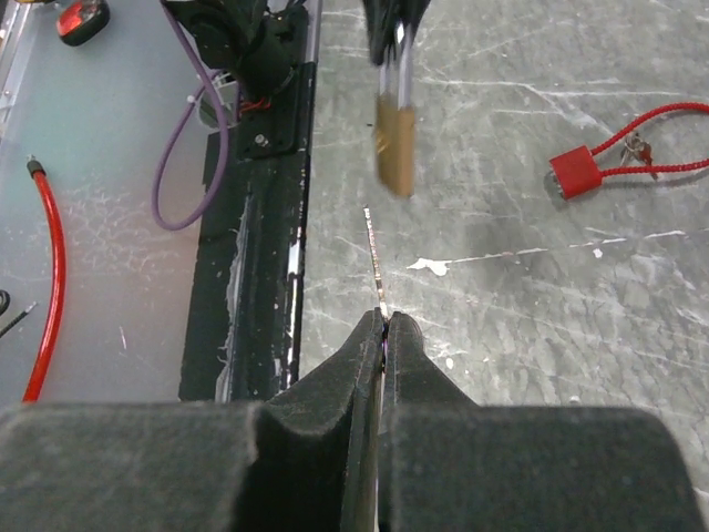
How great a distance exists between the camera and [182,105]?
607 mm

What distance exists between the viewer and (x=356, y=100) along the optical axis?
50.2 centimetres

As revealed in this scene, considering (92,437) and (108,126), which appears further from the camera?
(108,126)

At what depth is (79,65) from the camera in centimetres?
72.9

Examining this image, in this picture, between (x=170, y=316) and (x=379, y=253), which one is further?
(x=170, y=316)

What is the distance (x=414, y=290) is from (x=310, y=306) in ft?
0.324

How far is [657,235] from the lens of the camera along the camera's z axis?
13.30 inches

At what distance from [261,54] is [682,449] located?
1.624ft

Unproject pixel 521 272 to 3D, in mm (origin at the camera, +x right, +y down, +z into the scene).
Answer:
(133, 5, 372)

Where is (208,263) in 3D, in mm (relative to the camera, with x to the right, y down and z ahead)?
(-145, -3, 502)

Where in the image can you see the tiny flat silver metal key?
[374, 262]

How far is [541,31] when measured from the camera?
1.433 feet

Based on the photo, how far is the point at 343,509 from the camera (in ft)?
0.208

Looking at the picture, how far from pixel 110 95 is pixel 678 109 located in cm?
67.1

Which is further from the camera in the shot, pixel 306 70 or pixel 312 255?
pixel 306 70

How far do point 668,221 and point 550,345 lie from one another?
0.426 feet

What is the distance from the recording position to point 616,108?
0.382m

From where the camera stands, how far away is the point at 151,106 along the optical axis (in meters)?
0.630
